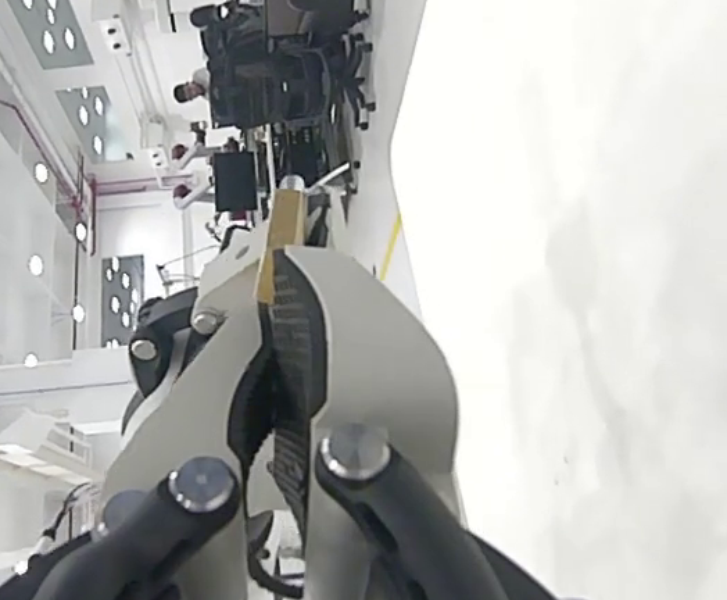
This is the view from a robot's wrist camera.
What's the range from the camera to the surface at (x=701, y=107), in inches? Answer: 9.2
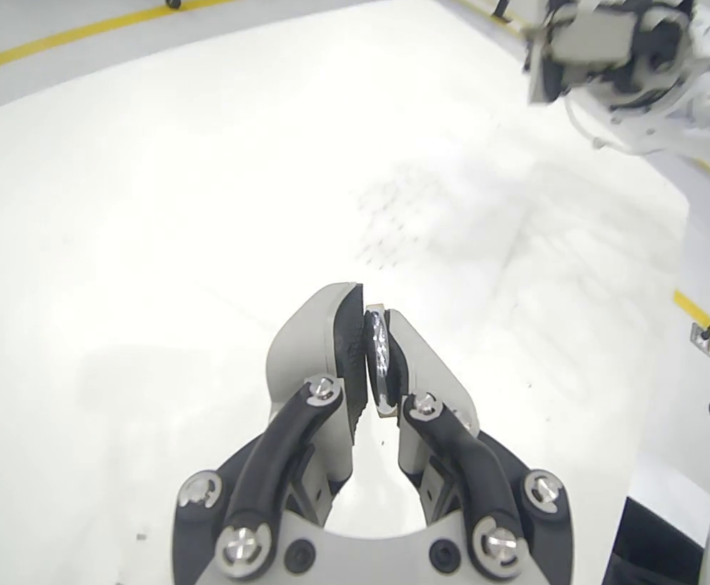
What's the range from the camera to the silver shackle at (x=380, y=364), in inches? Answer: 4.4
